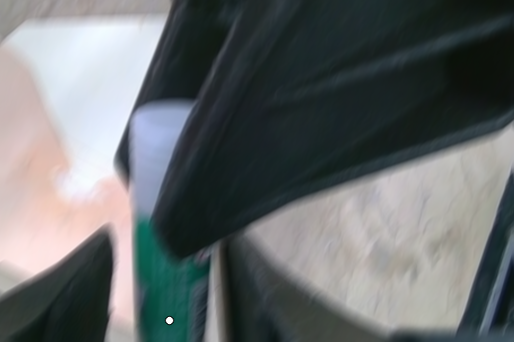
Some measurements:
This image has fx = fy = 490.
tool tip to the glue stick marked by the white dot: 1.6 inches.
